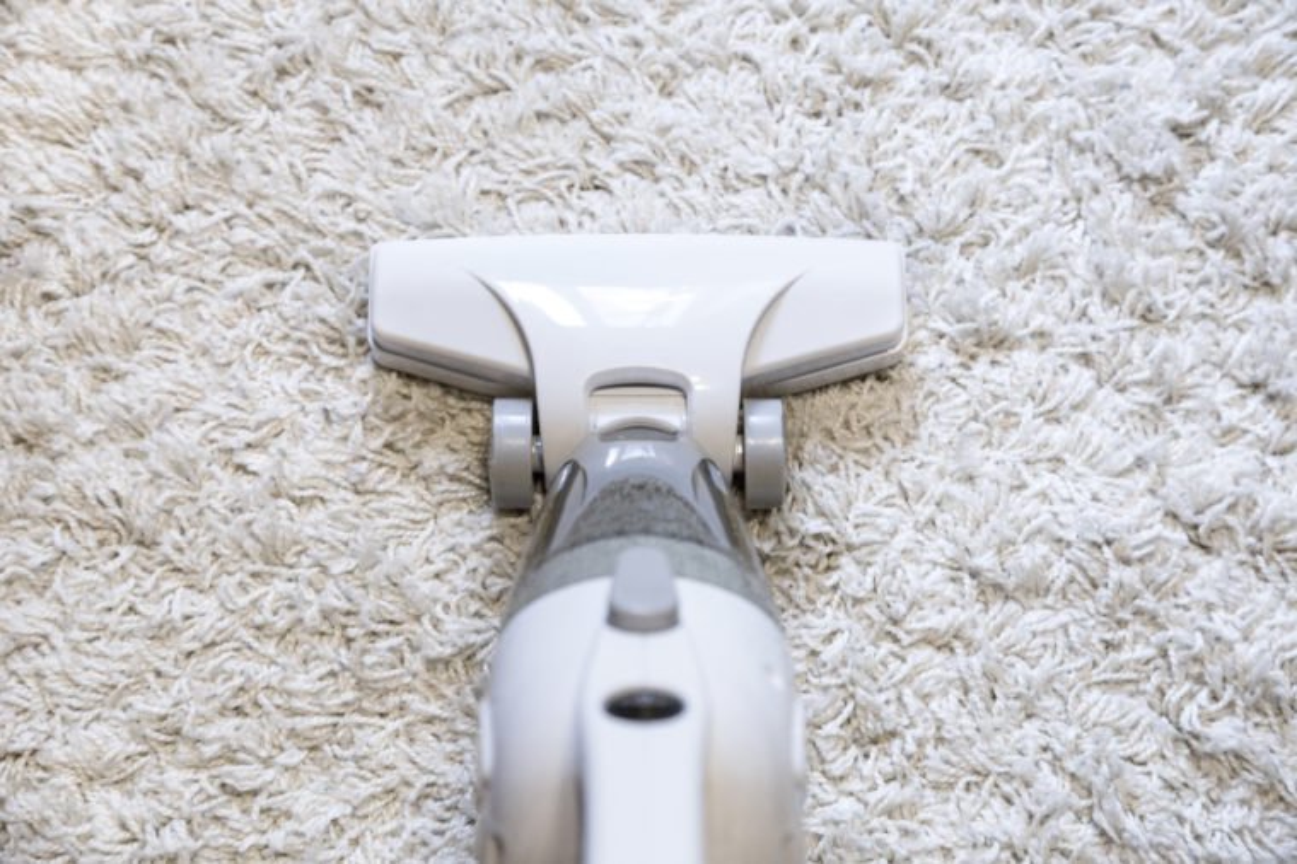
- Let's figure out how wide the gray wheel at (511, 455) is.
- 1.9 centimetres
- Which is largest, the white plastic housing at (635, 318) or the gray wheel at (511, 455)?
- the white plastic housing
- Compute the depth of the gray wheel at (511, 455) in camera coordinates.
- 102.6 centimetres
